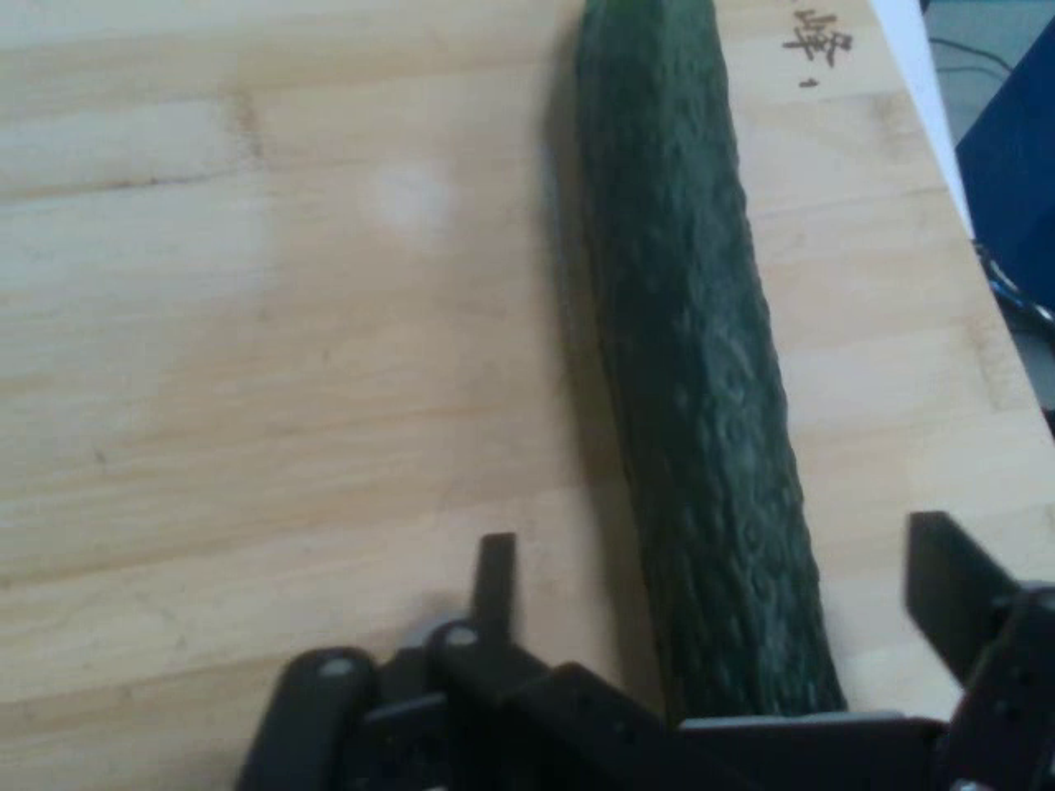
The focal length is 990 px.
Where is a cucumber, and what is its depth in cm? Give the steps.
Pixel: (683, 313)
Endpoints: (607, 374), (771, 344)
Apparent size = sqrt((771 - 607)^2 + (374 - 344)^2) = 167 px
Actual size: about 3.5 cm
Depth = focal length * actual size / apparent size = 990 * 3.5 / 167 = 20.7 cm
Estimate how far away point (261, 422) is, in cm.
22.6
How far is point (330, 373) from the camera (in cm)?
23.1
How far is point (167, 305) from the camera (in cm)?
23.4
